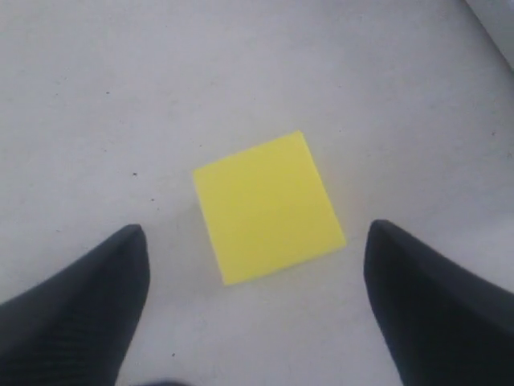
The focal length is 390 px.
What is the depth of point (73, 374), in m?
0.071
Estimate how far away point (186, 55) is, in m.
0.297
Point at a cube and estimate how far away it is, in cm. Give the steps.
Pixel: (267, 206)
Endpoints: (208, 230), (325, 187)
Apparent span = sqrt((325 - 208)^2 + (230 - 187)^2) = 125 px
Physical span: about 6.1 cm
Depth = focal length * physical span / apparent span = 390 * 6.1 / 125 = 19.0 cm
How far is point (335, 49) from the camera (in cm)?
27.6
